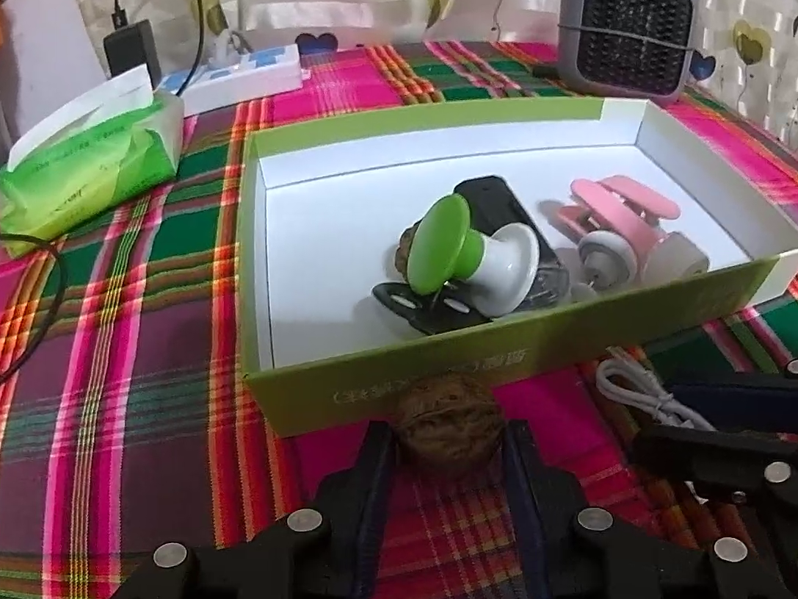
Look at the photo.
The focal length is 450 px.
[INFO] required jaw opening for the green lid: 2.2 centimetres
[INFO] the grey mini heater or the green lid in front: The green lid
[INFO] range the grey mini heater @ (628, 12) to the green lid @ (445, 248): 30.6 centimetres
